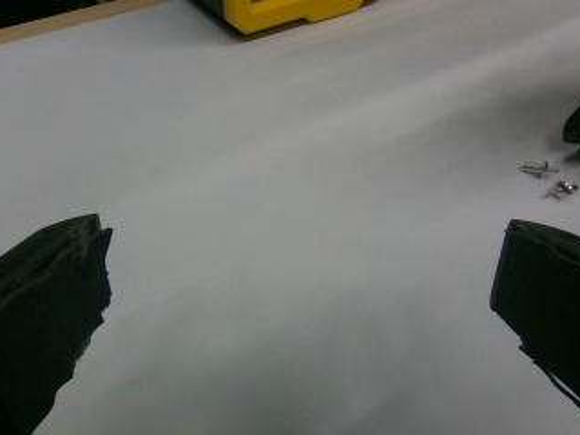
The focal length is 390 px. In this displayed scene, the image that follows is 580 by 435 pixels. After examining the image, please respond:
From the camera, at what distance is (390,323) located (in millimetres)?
169

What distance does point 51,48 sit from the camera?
328mm

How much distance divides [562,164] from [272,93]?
0.605 feet

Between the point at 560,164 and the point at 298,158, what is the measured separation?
5.92 inches

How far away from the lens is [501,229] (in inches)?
7.99

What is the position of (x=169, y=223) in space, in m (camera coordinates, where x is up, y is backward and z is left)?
(-0.003, -0.202, 0.063)

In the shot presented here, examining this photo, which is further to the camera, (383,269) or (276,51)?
(276,51)

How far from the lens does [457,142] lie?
0.25 m

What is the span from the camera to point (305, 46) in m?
0.33

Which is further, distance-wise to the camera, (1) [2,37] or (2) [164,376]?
(1) [2,37]

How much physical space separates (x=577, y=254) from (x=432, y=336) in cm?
10.3

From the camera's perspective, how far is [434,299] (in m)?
0.18

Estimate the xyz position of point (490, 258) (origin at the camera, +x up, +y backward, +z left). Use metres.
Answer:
(-0.019, -0.191, -0.094)

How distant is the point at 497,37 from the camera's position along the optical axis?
33.6 cm

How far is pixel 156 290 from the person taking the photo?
17.7cm

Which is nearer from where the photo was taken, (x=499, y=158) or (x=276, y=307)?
(x=276, y=307)

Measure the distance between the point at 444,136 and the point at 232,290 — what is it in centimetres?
16.5

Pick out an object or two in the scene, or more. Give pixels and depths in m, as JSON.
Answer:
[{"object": "pins", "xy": [539, 169], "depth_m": 0.231}]
